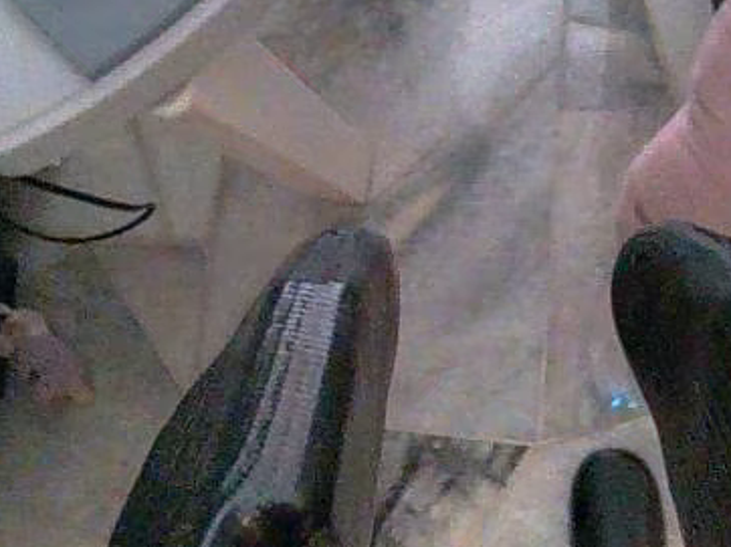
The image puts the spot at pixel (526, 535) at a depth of 641 mm.
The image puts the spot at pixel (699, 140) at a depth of 410 mm.
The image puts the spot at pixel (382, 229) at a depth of 697 mm.
